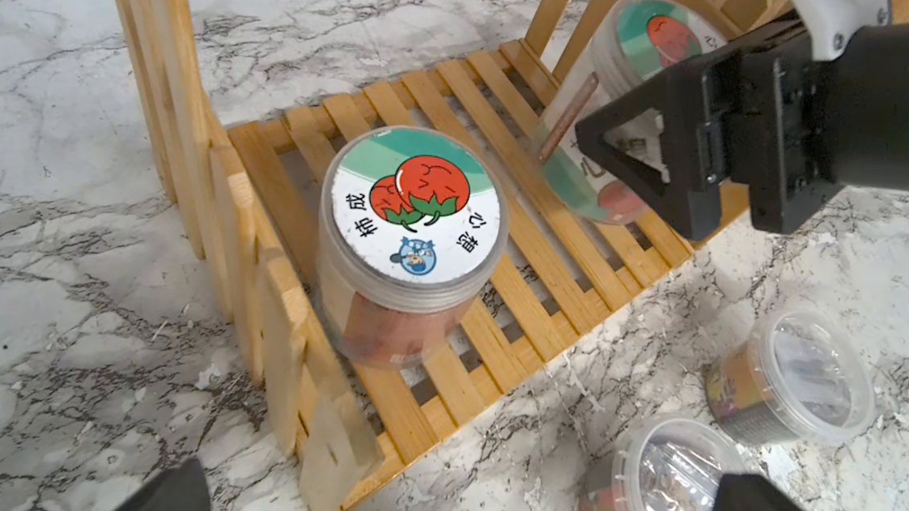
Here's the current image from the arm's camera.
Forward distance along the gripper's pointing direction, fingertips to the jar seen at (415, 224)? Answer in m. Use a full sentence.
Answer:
In the gripper's forward direction, the gap from the tips to the jar seen at (415, 224) measures 0.135 m.
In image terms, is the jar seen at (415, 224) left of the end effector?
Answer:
yes
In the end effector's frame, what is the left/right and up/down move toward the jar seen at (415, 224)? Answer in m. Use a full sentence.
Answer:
The alignment correction needed for the jar seen at (415, 224) in the tool frame is 0.018 m left and 0.028 m down.
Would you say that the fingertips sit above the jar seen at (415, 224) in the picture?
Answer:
No.
